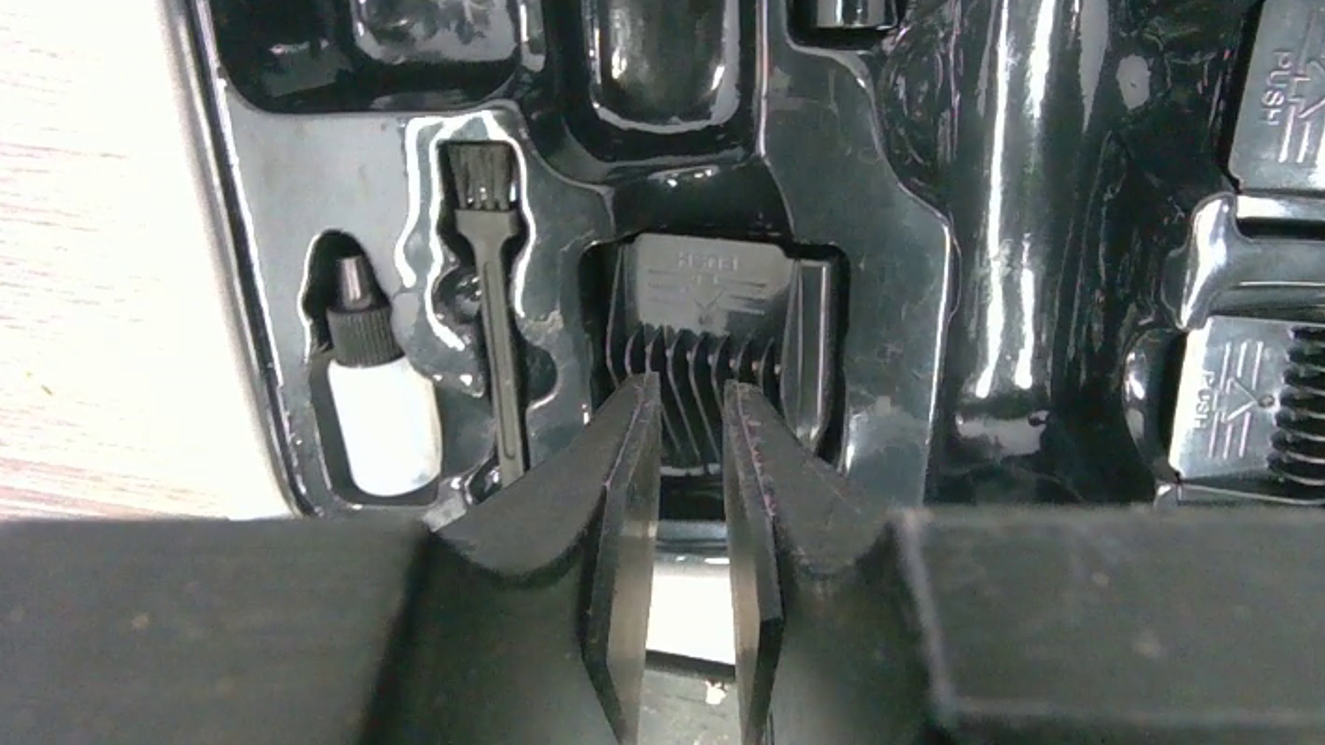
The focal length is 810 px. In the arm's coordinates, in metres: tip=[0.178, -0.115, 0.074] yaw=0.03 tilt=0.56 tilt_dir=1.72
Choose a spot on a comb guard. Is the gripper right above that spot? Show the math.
Comb guard: at (713, 318)
Spot straight below the gripper: (689, 371)
Gap right in the picture ≈ 0.004 m
Gap up in the picture ≈ 0.011 m
Picture right, in the arm's axes = (cos(yaw), sin(yaw)) = (cos(0.03), sin(0.03)) = (1.000, 0.030)
Picture up, in the arm's axes = (-sin(yaw), cos(yaw)) = (-0.030, 1.000)
Move = gap right × picture right + gap up × picture up = 0.004 × (1.000, 0.030) + 0.011 × (-0.030, 1.000) = (0.004, 0.011) m
New position = tip + move = (0.178, -0.115) + (0.004, 0.011) = (0.182, -0.104) m
Distance to move = √(0.004² + 0.011²) = 0.012 m
Lined up (within 0.02 m)? 0.012 < 0.02, so yes
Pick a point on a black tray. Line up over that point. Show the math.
Black tray: at (1014, 150)
Spot straight below the gripper: (689, 371)
Gap right in the picture ≈ 0.065 m
Gap up in the picture ≈ 0.042 m
Picture right, in the arm's axes = (cos(yaw), sin(yaw)) = (cos(0.03), sin(0.03)) = (1.000, 0.030)
Picture up, in the arm's axes = (-sin(yaw), cos(yaw)) = (-0.030, 1.000)
Move = gap right × picture right + gap up × picture up = 0.065 × (1.000, 0.030) + 0.042 × (-0.030, 1.000) = (0.064, 0.044) m
New position = tip + move = (0.178, -0.115) + (0.064, 0.044) = (0.242, -0.071) m
Distance to move = √(0.064² + 0.044²) = 0.078 m
Already lined up (within 0.02 m)? 0.078 ≥ 0.02, so no
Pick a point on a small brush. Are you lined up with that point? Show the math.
Small brush: at (491, 299)
Spot straight below the gripper: (689, 371)
Gap right in the picture ≈ -0.040 m
Gap up in the picture ≈ 0.014 m
Picture right, in the arm's axes = (cos(yaw), sin(yaw)) = (cos(0.03), sin(0.03)) = (1.000, 0.030)
Picture up, in the arm's axes = (-sin(yaw), cos(yaw)) = (-0.030, 1.000)
Move = gap right × picture right + gap up × picture up = -0.040 × (1.000, 0.030) + 0.014 × (-0.030, 1.000) = (-0.040, 0.013) m
New position = tip + move = (0.178, -0.115) + (-0.040, 0.013) = (0.138, -0.102) m
Distance to move = √((-0.040)² + 0.013²) = 0.042 m
Lined up (within 0.02 m)? 0.042 ≥ 0.02, so no
